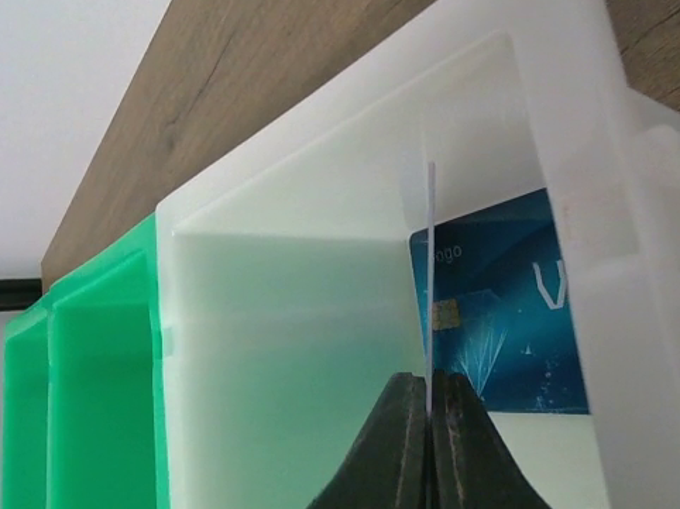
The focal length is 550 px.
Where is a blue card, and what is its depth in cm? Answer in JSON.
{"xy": [522, 324], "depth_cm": 14.2}
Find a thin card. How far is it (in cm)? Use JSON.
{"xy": [429, 238], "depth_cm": 15.6}
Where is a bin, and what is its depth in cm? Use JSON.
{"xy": [580, 69], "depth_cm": 5.7}
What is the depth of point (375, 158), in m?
0.104
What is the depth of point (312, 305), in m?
0.151
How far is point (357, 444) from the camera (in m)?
0.067
